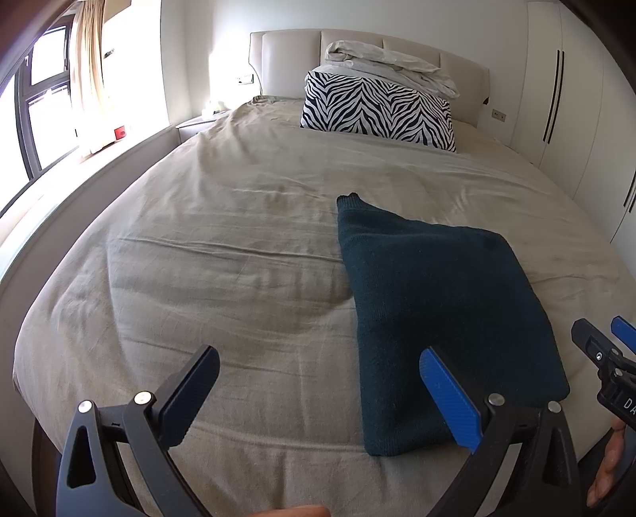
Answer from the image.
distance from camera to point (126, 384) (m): 0.160
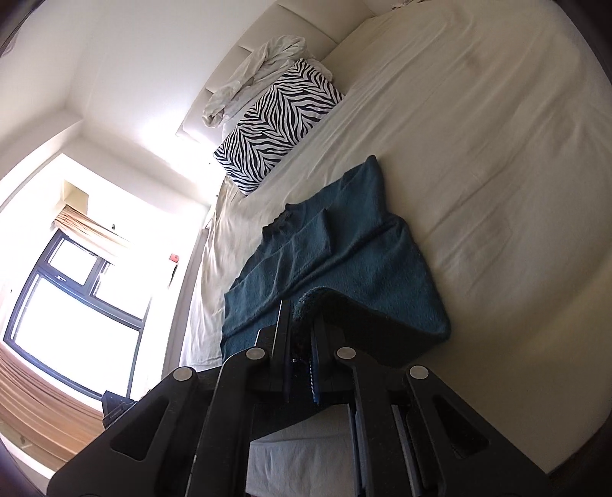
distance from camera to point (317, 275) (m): 0.391
